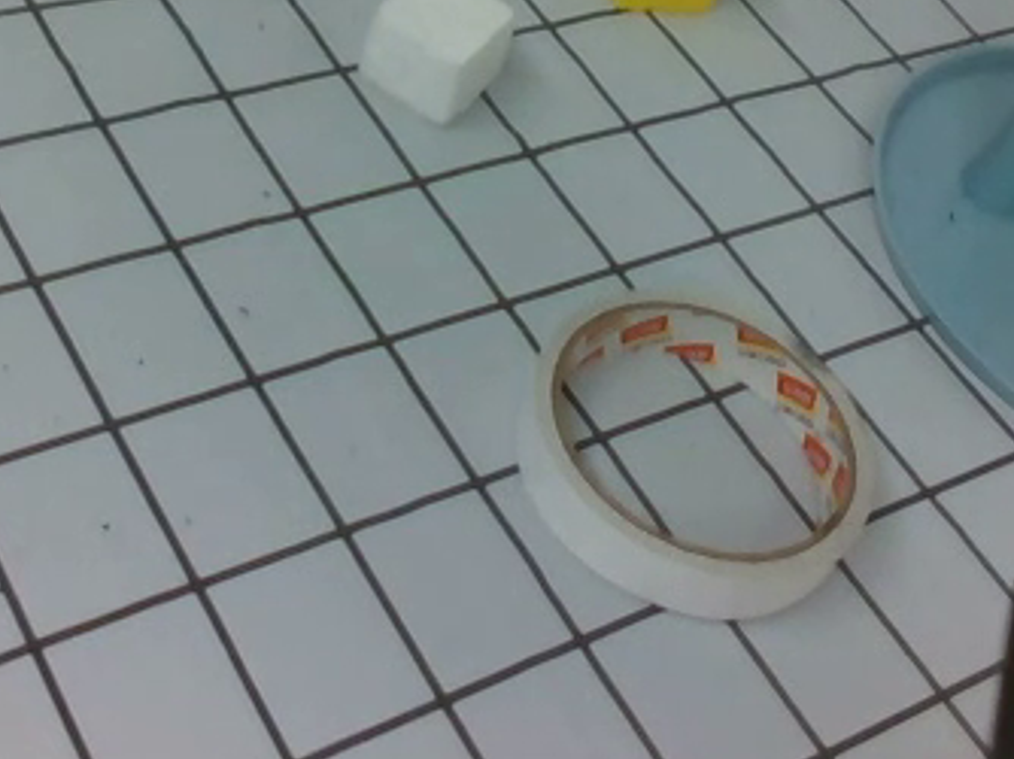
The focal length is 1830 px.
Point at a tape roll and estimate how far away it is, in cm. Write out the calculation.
Location: (687, 578)
Opposite edges: (539, 364), (845, 550)
Size in pixels = √((845 − 539)² + (550 − 364)²) = 358 px
Physical size ≈ 8.5 cm
Depth = focal length × physical size ÷ size in pixels = 1830 × 8.5 ÷ 358 = 43.4 cm
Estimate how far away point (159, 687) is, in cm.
39.7
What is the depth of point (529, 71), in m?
0.565
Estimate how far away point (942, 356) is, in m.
0.524
